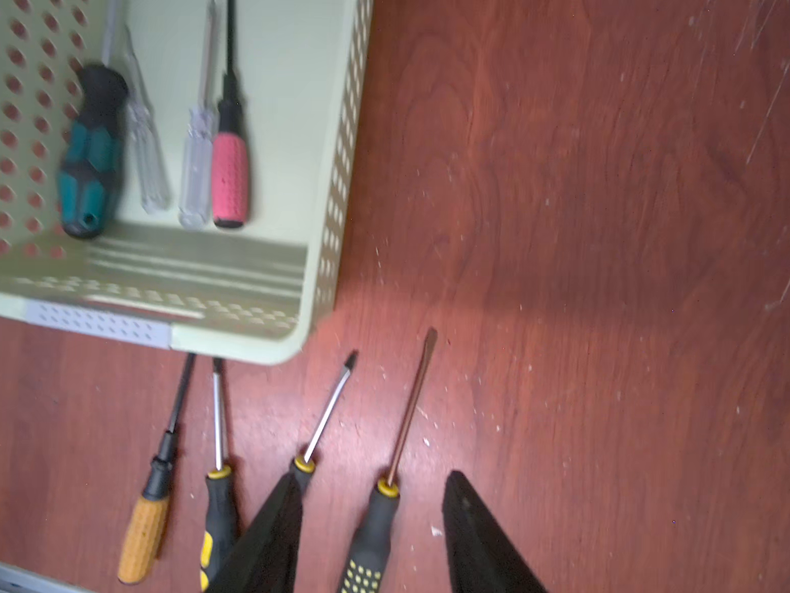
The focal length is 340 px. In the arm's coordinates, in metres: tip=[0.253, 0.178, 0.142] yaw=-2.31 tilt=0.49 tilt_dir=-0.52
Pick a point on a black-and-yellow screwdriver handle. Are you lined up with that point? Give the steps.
Black-and-yellow screwdriver handle: pixel (220, 514)
Going straight down, the gripper lands at: (404, 385)
Offset right in the image ≈ -0.121 m
Offset up in the image ≈ -0.081 m
Image right, in the arm's axes = (cos(yaw), sin(yaw)) = (cos(-2.31), sin(-2.31)) = (-0.674, -0.739)
Image up, in the arm's axes = (-sin(yaw), cos(yaw)) = (0.739, -0.674)
Move = offset right * image right + offset up * image up = -0.121 * (-0.674, -0.739) + (-0.081) * (0.739, -0.674) = (0.022, 0.144) m
Goal = tip + move = (0.253, 0.178) + (0.022, 0.144) = (0.275, 0.322) m
Distance to move = sqrt(0.022^2 + 0.144^2) = 0.146 m
Lined up (within 0.02 m)? 0.146 >= 0.02, so no
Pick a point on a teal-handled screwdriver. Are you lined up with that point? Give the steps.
Teal-handled screwdriver: pixel (88, 184)
Going straight down, the gripper lands at: (404, 385)
Offset right in the image ≈ -0.206 m
Offset up in the image ≈ 0.122 m
Image right, in the arm's axes = (cos(yaw), sin(yaw)) = (cos(-2.31), sin(-2.31)) = (-0.674, -0.739)
Image up, in the arm's axes = (-sin(yaw), cos(yaw)) = (0.739, -0.674)
Move = offset right * image right + offset up * image up = -0.206 * (-0.674, -0.739) + 0.122 * (0.739, -0.674) = (0.229, 0.070) m
Goal = tip + move = (0.253, 0.178) + (0.229, 0.070) = (0.482, 0.248) m
Distance to move = sqrt(0.229^2 + 0.070^2) = 0.239 m
Lined up (within 0.02 m)? 0.239 >= 0.02, so no
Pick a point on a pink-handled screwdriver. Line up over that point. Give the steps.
Pink-handled screwdriver: pixel (230, 159)
Going straight down, the gripper lands at: (404, 385)
Offset right in the image ≈ -0.111 m
Offset up in the image ≈ 0.136 m
Image right, in the arm's axes = (cos(yaw), sin(yaw)) = (cos(-2.31), sin(-2.31)) = (-0.674, -0.739)
Image up, in the arm's axes = (-sin(yaw), cos(yaw)) = (0.739, -0.674)
Move = offset right * image right + offset up * image up = -0.111 * (-0.674, -0.739) + 0.136 * (0.739, -0.674) = (0.175, -0.010) m
Goal = tip + move = (0.253, 0.178) + (0.175, -0.010) = (0.428, 0.168) m
Distance to move = sqrt(0.175^2 + (-0.010)^2) = 0.175 m
Lined up before moving (within 0.02 m)? 0.175 >= 0.02, so no
